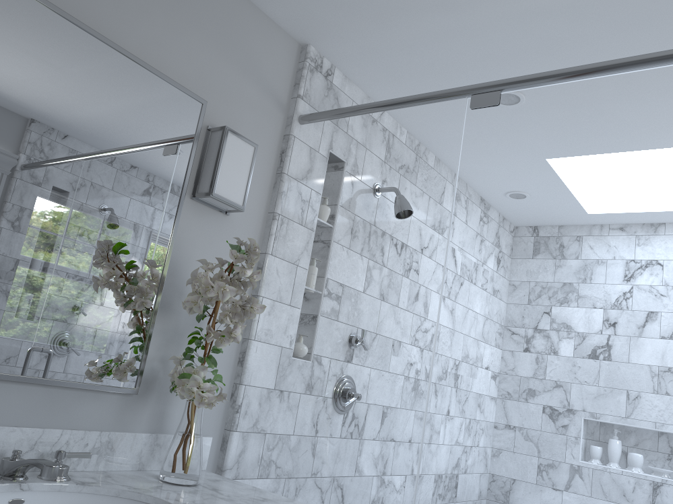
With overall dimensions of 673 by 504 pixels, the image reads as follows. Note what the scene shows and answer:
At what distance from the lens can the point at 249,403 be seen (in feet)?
16.1

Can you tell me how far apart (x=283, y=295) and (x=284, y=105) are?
330 cm

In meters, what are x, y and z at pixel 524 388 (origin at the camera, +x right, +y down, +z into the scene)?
(1.80, 1.31, 5.72)

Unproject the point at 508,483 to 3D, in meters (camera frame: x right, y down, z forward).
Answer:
(1.51, 2.04, 5.27)

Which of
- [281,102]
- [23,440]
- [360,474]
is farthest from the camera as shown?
[360,474]

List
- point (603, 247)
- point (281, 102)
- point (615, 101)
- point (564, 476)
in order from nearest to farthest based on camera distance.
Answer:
1. point (281, 102)
2. point (564, 476)
3. point (615, 101)
4. point (603, 247)

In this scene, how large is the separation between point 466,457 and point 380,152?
10.5ft

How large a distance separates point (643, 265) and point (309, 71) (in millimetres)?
4782

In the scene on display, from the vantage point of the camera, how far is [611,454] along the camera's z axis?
16.6ft

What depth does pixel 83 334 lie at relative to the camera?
1656 mm

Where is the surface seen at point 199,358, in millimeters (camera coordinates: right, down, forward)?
(-407, 317, 1778)

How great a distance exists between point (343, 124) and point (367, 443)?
346 cm

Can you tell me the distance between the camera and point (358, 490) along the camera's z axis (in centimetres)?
454

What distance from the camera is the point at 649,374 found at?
5.30 m

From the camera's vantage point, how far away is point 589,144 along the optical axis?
5.84 metres

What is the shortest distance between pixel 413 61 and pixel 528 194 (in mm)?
4359

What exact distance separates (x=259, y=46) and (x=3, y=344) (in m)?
1.38

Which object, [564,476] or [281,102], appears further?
[564,476]

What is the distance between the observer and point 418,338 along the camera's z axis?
5.49 metres

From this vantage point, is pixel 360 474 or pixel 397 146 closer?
pixel 360 474

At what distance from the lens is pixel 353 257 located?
5.77 m

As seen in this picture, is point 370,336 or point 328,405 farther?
point 370,336

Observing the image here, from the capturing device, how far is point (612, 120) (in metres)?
5.66
